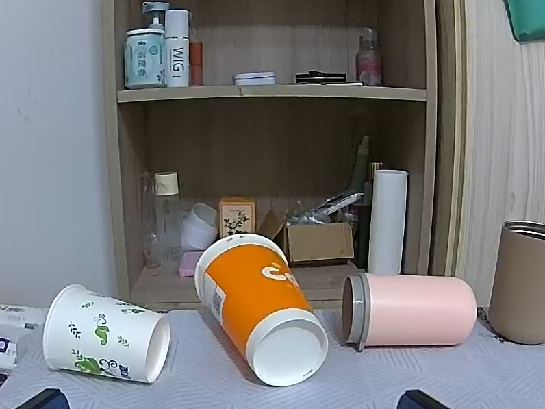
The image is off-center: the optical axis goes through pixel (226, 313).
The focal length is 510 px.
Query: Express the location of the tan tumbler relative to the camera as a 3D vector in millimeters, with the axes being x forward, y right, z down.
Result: (393, 271, -21)
